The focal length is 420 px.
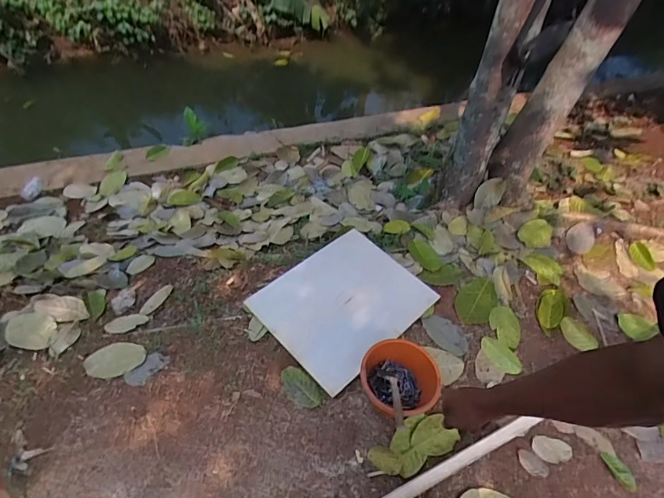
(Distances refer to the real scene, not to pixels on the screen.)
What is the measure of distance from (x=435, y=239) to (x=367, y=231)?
0.354 m

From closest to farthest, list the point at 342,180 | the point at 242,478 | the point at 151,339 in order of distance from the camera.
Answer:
1. the point at 242,478
2. the point at 151,339
3. the point at 342,180

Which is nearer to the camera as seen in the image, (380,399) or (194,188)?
(380,399)

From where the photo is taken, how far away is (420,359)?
1.394 m

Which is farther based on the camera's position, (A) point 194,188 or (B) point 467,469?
(A) point 194,188

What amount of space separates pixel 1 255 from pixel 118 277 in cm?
73.7

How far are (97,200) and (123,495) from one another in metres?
1.798

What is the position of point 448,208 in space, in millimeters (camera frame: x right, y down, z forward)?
(575, -201, 2079)

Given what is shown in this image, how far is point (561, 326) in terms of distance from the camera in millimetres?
1671

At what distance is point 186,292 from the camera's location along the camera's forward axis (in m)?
1.727

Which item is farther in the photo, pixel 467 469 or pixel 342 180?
pixel 342 180

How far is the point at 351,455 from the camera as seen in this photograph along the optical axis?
4.238 ft

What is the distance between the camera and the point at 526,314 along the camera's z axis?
1708mm

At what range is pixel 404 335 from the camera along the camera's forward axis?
1.585 metres

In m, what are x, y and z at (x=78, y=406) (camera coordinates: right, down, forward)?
(-0.793, 0.494, 1.314)

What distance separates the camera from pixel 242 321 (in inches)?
61.23

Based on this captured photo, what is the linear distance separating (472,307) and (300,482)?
91.9 centimetres

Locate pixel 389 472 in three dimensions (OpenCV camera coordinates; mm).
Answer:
(173, 672, 1264)

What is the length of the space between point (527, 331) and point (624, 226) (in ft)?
3.050

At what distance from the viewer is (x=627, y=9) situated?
4.739ft

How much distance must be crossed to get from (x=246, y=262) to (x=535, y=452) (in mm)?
1309

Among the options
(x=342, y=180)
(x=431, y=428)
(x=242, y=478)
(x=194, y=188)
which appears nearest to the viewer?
(x=242, y=478)

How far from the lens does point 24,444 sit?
1.240 metres
